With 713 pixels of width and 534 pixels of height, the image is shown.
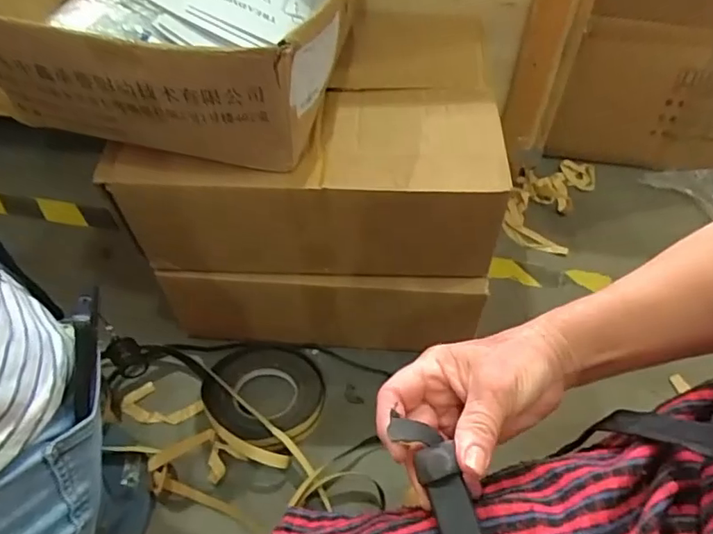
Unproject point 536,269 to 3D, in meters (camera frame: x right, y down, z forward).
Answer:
(0.308, 0.003, 0.929)

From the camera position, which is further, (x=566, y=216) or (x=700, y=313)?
(x=566, y=216)

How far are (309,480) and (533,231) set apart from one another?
1.884ft

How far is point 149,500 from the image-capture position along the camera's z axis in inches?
27.43

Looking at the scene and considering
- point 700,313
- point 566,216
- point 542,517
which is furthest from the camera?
point 566,216

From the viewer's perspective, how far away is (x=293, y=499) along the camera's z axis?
0.683 metres

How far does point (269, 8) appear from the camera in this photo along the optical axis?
58.8cm

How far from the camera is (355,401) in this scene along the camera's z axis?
0.779 m

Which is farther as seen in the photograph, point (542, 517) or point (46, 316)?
point (46, 316)

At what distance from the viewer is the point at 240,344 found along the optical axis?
0.831 metres

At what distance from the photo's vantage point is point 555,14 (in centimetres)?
74.9

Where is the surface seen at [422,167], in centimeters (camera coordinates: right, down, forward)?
(7.2, -10.9, 59.3)

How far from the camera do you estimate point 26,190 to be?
3.492ft

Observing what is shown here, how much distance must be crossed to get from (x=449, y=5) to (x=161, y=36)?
434 mm

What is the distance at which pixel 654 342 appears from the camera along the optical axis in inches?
12.59

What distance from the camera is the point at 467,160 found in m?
0.603

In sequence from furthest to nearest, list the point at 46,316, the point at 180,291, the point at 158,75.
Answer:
the point at 180,291 → the point at 158,75 → the point at 46,316

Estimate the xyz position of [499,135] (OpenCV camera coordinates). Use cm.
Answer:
(16.5, -15.2, 62.0)

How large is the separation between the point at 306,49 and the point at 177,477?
0.553 m

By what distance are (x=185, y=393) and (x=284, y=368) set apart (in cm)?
15.0

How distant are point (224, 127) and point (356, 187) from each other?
14.7 centimetres

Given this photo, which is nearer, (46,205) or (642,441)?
(642,441)

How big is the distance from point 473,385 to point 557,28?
0.652 meters
